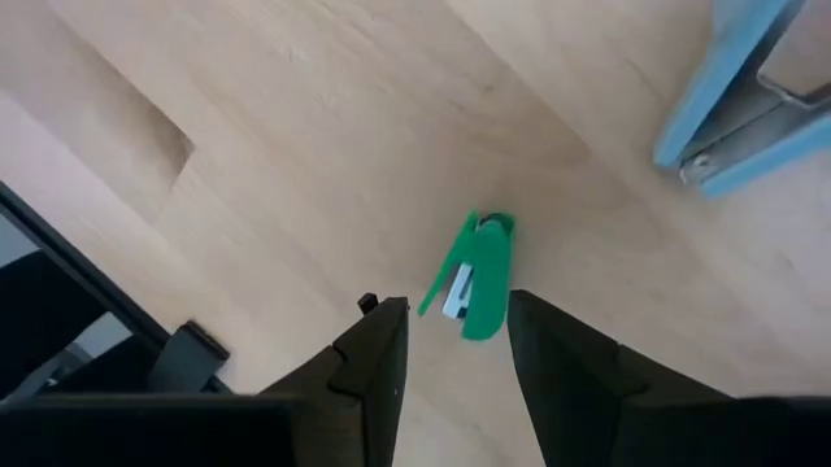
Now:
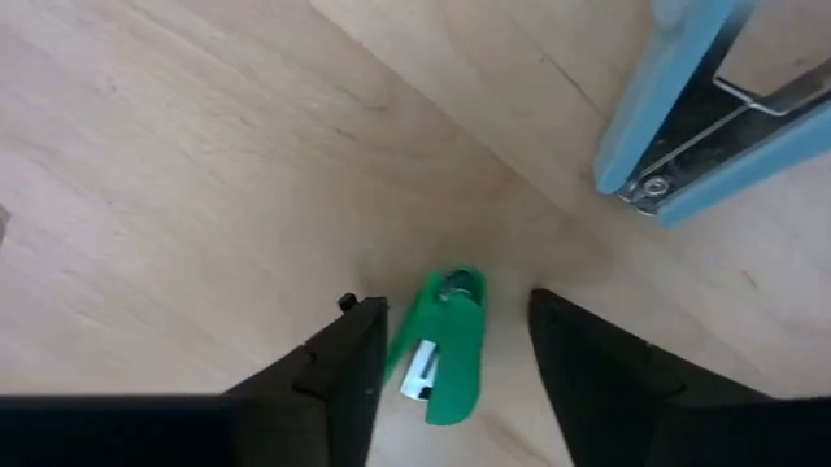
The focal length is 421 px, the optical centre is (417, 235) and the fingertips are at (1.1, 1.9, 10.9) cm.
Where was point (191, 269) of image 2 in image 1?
[315, 199]
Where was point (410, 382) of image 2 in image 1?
[451, 302]
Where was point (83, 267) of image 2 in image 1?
[234, 192]
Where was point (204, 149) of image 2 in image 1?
[346, 109]
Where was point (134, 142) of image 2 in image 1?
[295, 98]
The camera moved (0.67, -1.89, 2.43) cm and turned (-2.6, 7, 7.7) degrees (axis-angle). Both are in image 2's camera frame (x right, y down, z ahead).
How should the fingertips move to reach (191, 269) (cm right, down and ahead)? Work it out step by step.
In image 1: (315, 199)
Lens distortion: small
Without the rotation = (315, 199) rotated by (2.6, -7, -7.7) degrees = (253, 196)
Parallax in y = 196 - 269 = -73 px
Pixels from centre = 196 - 235 = -39 px
Depth = (focal length * move down - pixels from centre * move ahead) / parallax = (421 * (-1.89) - (-39) * 2.43) / (-73) = (-795.69 - (-94.77)) / (-73) = -700.92 / (-73) = 9.6 cm
Right of the camera = (x - centre x) * depth / focal length = (191 - 417) * 9.6 / 421 = -5.2 cm
Down from the camera = (y - centre y) * depth / focal length = (269 - 235) * 9.6 / 421 = 0.8 cm
Offset = (right, down, depth) - fingertips = (-5.2, 0.8, 9.6) - (1.1, 1.9, 10.9) = (-6.3, -1.1, -1.3) cm
Between the fingers? no
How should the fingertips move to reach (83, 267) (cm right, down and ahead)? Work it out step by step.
In image 1: (234, 192)
Lens distortion: small
Without the rotation = (234, 192) rotated by (2.6, -7, -7.7) degrees = (162, 200)
Parallax in x = 162 - 83 = 79 px
Pixels from centre = 162 - 417 = -255 px
Depth = (focal length * move right - pixels from centre * move ahead) / parallax = (421 * 0.67 - (-255) * 2.43) / 79 = (282.07 - (-619.65)) / 79 = 901.72 / 79 = 11.4 cm
Right of the camera ~ -9.2 cm
Down from the camera ~ 0.9 cm
Offset = (right, down, depth) - fingertips = (-9.2, 0.9, 11.4) - (1.1, 1.9, 10.9) = (-10.3, -1.0, 0.5) cm
Between the fingers? no
